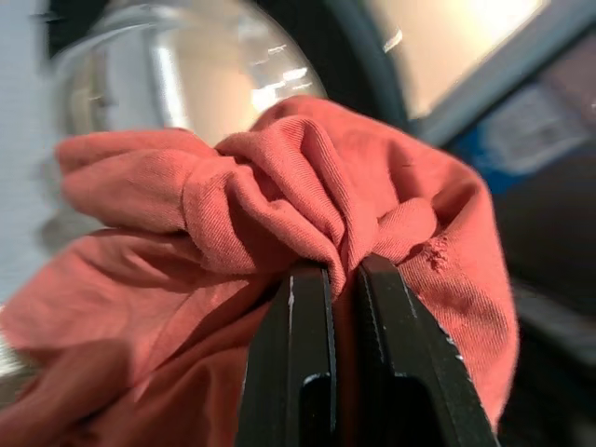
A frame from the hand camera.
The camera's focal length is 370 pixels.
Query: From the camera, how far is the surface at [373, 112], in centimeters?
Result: 26.3 cm
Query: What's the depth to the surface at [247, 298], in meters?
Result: 0.130 m
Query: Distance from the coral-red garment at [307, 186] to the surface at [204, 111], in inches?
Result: 9.0 in
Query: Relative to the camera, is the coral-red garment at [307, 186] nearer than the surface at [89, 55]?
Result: Yes
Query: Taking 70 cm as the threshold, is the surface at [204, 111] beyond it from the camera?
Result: No
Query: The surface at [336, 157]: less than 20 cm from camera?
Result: Yes
